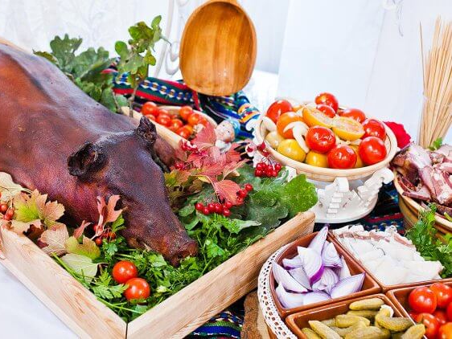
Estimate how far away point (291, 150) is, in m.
1.408
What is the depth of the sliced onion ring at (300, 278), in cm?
109.0
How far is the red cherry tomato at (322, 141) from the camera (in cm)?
138.2
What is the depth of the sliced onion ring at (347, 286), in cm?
106.1
